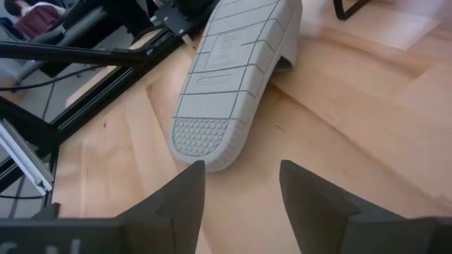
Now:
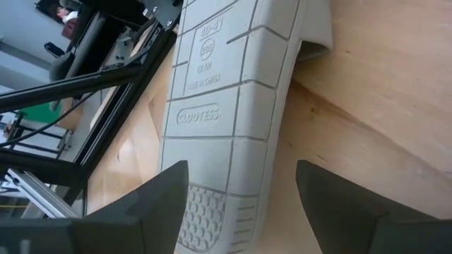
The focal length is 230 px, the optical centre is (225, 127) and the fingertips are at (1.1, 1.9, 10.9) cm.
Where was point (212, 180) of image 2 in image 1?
[219, 114]
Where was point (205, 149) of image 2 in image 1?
[216, 99]
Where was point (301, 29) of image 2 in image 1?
[282, 49]
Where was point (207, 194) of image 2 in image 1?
[215, 121]
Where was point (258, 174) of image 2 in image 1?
[248, 113]
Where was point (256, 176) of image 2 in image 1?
[247, 114]
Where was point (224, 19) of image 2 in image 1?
[240, 33]
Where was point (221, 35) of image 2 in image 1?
[237, 41]
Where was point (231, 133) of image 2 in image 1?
[237, 89]
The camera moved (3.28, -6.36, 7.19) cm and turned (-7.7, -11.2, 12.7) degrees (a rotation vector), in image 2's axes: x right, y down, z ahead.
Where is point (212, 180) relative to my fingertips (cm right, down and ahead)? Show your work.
Match in image 1: (219, 114)
Lens distortion: small
Without the rotation = (219, 114) rotated by (7.7, 11.2, -12.7) degrees = (258, 79)
Parallax in y = 79 - 180 = -101 px
Pixels from centre = 79 - 127 = -48 px
Depth = (focal length · move down - pixels from centre · move ahead) / parallax = (230 · (-6.36) - (-48) · 7.19) / (-101) = (-1462.8 - (-345.12)) / (-101) = -1117.68 / (-101) = 11.1 cm
Right of the camera = (x - centre x) · depth / focal length = (212 - 225) · 11.1 / 230 = -0.6 cm
Down from the camera = (y - centre y) · depth / focal length = (180 - 127) · 11.1 / 230 = 2.6 cm
From the fingertips = (right, down, depth) - fingertips = (-0.6, 2.6, 11.1) - (1.1, 1.9, 10.9) = (-1.7, 0.7, 0.2) cm
Between the fingers? yes
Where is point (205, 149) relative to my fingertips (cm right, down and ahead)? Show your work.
Match in image 1: (216, 99)
Lens distortion: small
Without the rotation = (216, 99) rotated by (7.7, 11.2, -12.7) degrees = (252, 64)
Parallax in y = 64 - 149 = -85 px
Pixels from centre = 64 - 127 = -63 px
Depth = (focal length · move down - pixels from centre · move ahead) / parallax = (230 · (-6.36) - (-63) · 7.19) / (-85) = (-1462.8 - (-452.97)) / (-85) = -1009.83 / (-85) = 11.9 cm
Right of the camera = (x - centre x) · depth / focal length = (205 - 225) · 11.9 / 230 = -1.0 cm
Down from the camera = (y - centre y) · depth / focal length = (149 - 127) · 11.9 / 230 = 1.1 cm
From the fingertips = (right, down, depth) - fingertips = (-1.0, 1.1, 11.9) - (1.1, 1.9, 10.9) = (-2.1, -0.8, 1.0) cm
Between the fingers? maybe
